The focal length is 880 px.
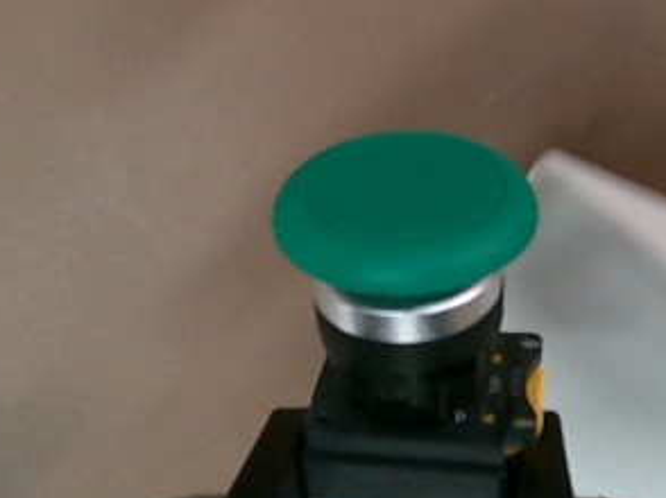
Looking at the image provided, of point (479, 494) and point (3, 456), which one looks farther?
point (3, 456)

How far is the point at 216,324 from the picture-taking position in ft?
1.36

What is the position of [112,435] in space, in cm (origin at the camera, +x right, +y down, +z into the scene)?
(-10.6, 9.0, 46.8)

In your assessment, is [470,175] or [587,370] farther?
[587,370]

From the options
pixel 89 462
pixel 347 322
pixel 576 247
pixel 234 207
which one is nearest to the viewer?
pixel 347 322

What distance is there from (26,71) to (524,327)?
9.47 inches

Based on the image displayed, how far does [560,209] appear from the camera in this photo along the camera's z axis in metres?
0.27

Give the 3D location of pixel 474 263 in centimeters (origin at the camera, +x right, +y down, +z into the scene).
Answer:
(1.9, 0.2, 12.0)

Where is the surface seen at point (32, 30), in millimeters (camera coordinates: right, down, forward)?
(-124, -93, 383)

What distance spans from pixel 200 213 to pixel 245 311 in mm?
48

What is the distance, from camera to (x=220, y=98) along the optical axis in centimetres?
36.5

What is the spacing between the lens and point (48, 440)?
0.48m

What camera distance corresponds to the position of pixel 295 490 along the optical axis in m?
0.15

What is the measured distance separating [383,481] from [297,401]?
0.913ft

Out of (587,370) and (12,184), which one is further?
(12,184)

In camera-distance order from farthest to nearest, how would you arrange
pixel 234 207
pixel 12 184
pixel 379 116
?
1. pixel 12 184
2. pixel 234 207
3. pixel 379 116

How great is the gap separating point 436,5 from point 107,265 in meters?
0.20

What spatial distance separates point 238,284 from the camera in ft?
1.32

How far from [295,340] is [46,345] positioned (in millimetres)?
132

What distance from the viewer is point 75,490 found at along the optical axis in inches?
19.45

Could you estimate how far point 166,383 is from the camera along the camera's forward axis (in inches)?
17.36

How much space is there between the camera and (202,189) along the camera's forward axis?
387 millimetres
